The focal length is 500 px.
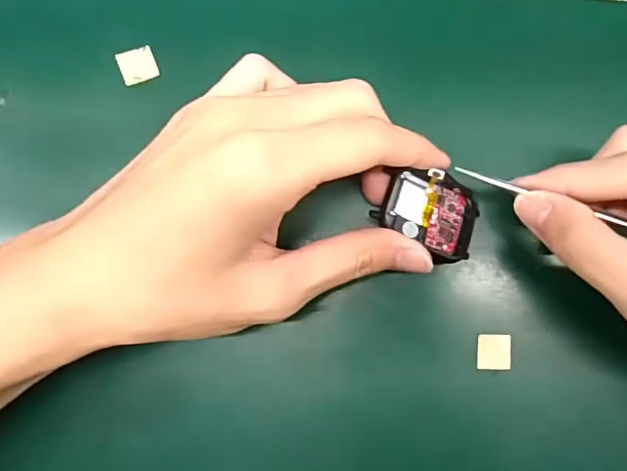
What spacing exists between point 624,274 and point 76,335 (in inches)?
7.54

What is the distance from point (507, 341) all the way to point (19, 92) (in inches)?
39.87

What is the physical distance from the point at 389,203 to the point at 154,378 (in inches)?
5.23

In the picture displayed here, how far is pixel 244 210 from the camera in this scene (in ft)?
0.566

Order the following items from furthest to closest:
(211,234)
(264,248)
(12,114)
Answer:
1. (12,114)
2. (264,248)
3. (211,234)

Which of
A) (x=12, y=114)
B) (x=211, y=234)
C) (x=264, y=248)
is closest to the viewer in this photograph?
(x=211, y=234)

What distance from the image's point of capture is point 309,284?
19.5cm

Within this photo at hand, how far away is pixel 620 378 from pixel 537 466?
68 millimetres

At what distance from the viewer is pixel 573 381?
0.254 meters

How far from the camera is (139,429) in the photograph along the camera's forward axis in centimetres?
23.9

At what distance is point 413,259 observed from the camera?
202 mm

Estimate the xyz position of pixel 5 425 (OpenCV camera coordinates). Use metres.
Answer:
(-0.117, 0.075, 0.226)

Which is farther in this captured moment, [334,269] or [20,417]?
[20,417]

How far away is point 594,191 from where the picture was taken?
17.5 cm

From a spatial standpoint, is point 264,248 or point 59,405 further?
point 59,405

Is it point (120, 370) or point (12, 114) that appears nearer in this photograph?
point (120, 370)

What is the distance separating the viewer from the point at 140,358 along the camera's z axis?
0.796 feet

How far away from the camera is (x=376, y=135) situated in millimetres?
186

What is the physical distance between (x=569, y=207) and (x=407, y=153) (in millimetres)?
67

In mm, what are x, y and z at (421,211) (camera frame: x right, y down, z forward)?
(49, -11, 217)

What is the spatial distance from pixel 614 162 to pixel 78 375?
23.1 cm

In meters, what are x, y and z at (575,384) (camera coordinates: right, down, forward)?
(0.145, 0.083, 0.253)

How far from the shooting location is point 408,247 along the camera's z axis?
20.1cm
